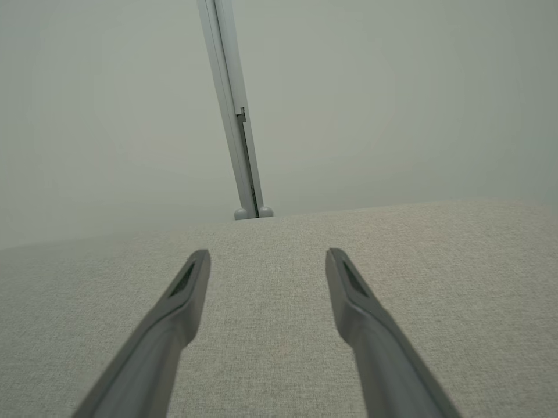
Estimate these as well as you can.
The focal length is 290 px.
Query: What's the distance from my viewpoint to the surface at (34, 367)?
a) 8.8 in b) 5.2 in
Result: a)
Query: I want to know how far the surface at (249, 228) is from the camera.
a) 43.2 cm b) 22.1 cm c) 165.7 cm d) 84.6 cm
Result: a)
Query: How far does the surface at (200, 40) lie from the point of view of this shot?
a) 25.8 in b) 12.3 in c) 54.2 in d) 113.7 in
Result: a)
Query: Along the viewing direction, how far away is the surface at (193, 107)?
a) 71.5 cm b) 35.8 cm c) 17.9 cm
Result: a)
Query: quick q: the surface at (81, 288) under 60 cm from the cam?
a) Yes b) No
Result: a)
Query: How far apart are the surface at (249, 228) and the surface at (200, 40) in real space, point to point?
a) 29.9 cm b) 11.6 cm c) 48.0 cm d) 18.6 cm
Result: c)
